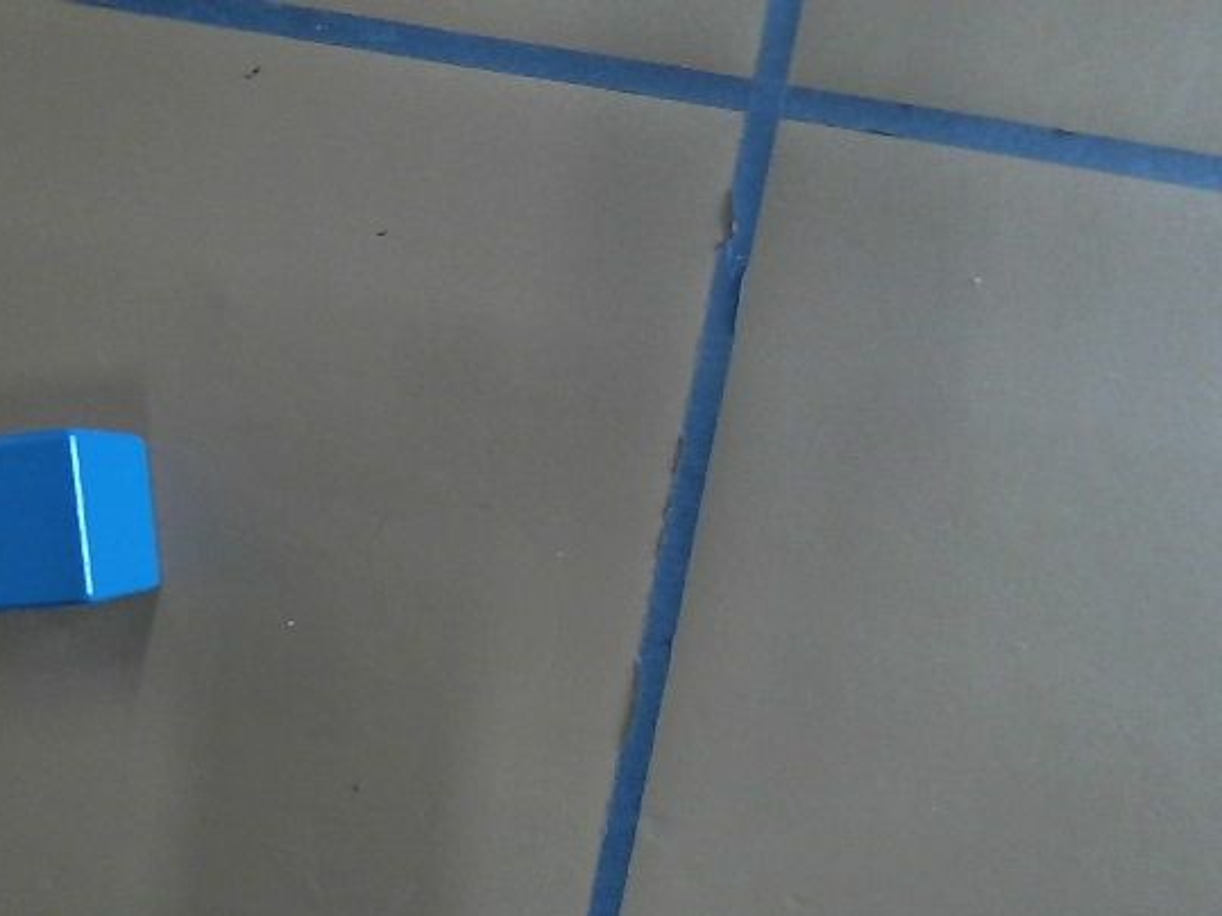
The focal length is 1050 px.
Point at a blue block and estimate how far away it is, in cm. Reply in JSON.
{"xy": [35, 520], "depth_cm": 29.0}
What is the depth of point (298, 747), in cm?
34.1
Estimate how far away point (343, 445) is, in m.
0.335
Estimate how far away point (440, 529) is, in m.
0.334
